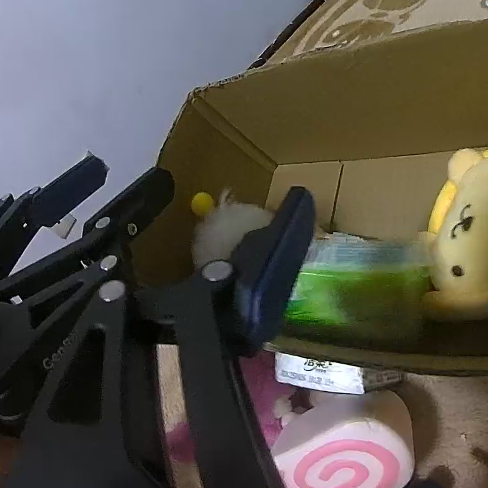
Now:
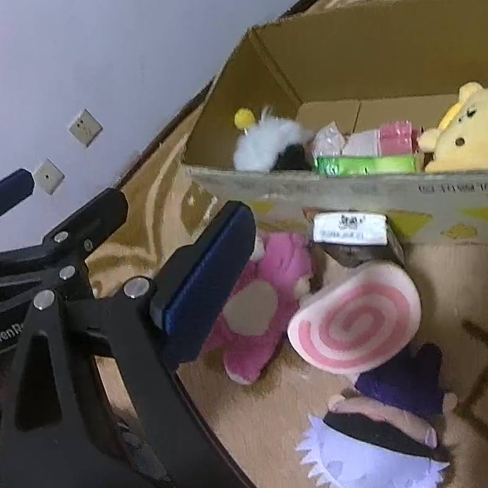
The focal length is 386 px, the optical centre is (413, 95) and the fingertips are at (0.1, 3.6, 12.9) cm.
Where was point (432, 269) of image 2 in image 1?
[434, 388]
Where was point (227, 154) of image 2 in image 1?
[184, 245]
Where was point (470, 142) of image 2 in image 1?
[470, 270]
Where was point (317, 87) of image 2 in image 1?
[291, 147]
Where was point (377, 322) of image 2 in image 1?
[359, 475]
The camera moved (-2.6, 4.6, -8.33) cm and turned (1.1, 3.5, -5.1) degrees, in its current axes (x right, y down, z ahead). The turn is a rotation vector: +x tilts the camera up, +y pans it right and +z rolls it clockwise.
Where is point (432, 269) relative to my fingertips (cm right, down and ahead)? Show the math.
Same point in image 1: (434, 388)
Lens distortion: too large to triangulate
Depth by eye ~ 25.1 cm
Right of the camera ~ 1.3 cm
Down from the camera ~ 12.2 cm
Offset = (right, down, depth) - fingertips = (1.3, 12.2, 25.1) - (0.1, 3.6, 12.9) = (1.2, 8.6, 12.2) cm
Between the fingers? no
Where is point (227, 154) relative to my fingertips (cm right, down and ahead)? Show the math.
Same point in image 1: (184, 245)
Lens distortion: too large to triangulate
Depth by eye ~ 27.5 cm
Right of the camera ~ -14.6 cm
Down from the camera ~ 4.6 cm
Offset = (right, down, depth) - fingertips = (-14.6, 4.6, 27.5) - (0.1, 3.6, 12.9) = (-14.7, 1.0, 14.6) cm
Between the fingers? no
